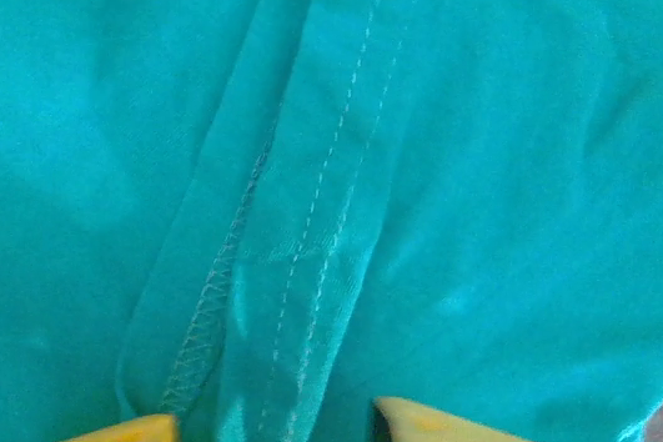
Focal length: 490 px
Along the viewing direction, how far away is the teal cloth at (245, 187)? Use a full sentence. The z-distance from the camera to the teal cloth at (245, 187) is 10 cm.
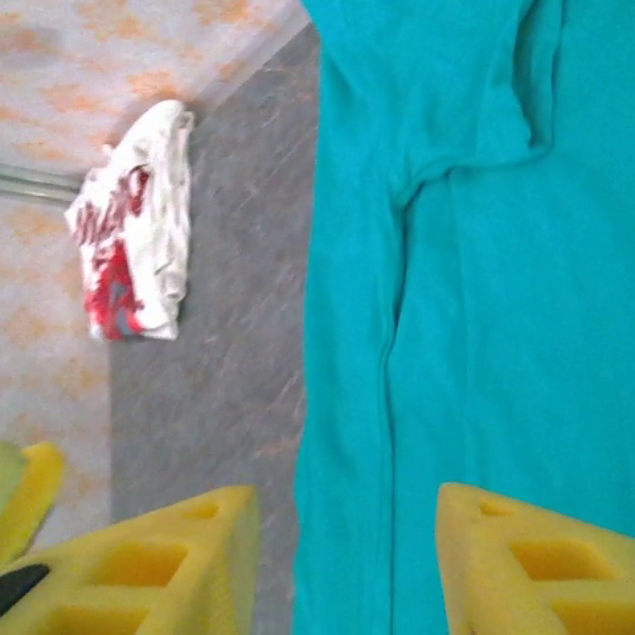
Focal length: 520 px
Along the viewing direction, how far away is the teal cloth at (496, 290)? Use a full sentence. The z-distance from the camera to the teal cloth at (496, 290) is 24 cm.
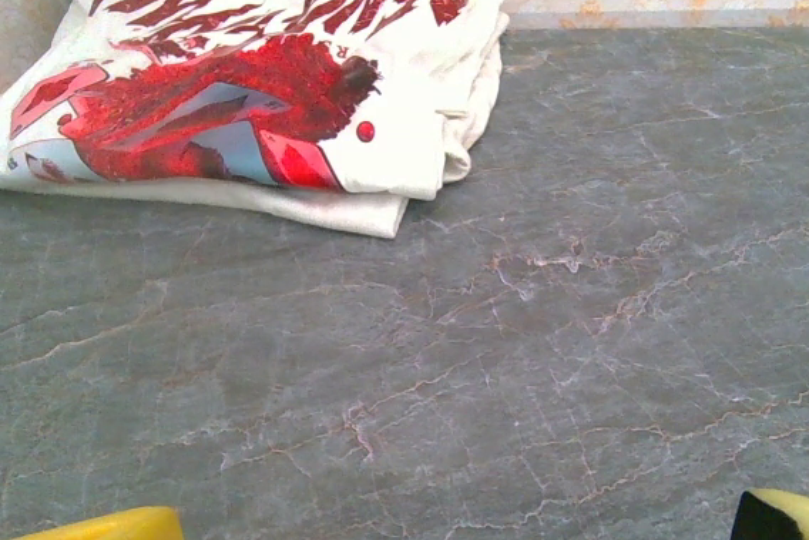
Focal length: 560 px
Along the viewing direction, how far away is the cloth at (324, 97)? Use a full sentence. The z-distance from the camera to the cloth at (324, 97) is 26 cm.
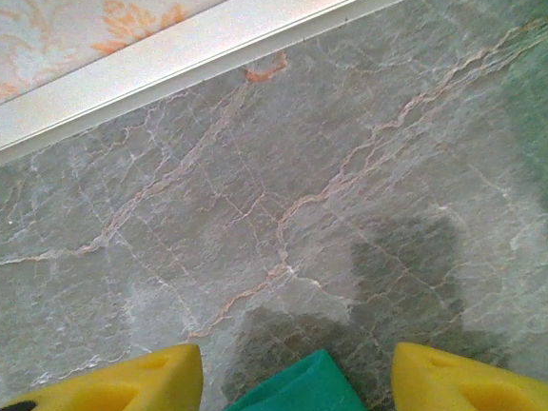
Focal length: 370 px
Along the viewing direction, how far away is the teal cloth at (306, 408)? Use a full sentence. The z-distance from the camera to the teal cloth at (306, 408) is 10 cm.
